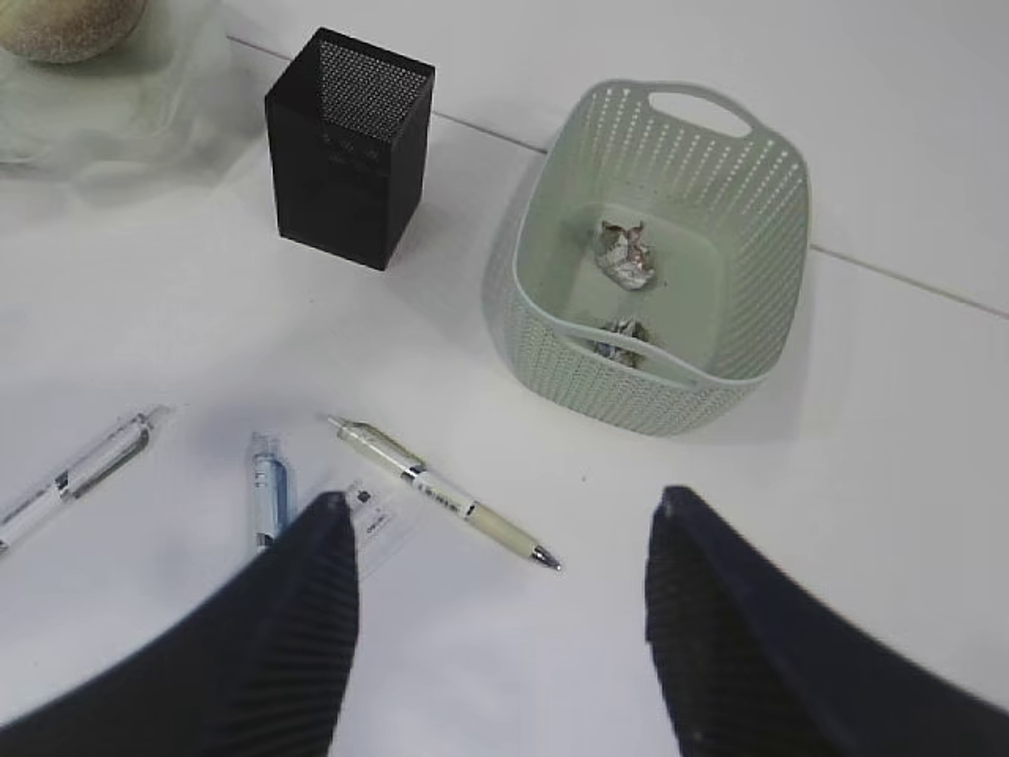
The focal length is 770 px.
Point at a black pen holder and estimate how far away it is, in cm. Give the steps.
Pixel: (349, 109)
Edge pixels: (309, 245), (377, 47)
Apparent span = √((377 − 309)² + (245 − 47)²) = 209 px
Physical span ≈ 12.7 cm
Distance = focal length × physical span / apparent span = 770 × 12.7 / 209 = 46.8 cm
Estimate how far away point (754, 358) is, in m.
0.42
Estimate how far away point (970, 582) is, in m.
0.44
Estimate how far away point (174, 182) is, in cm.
50.8
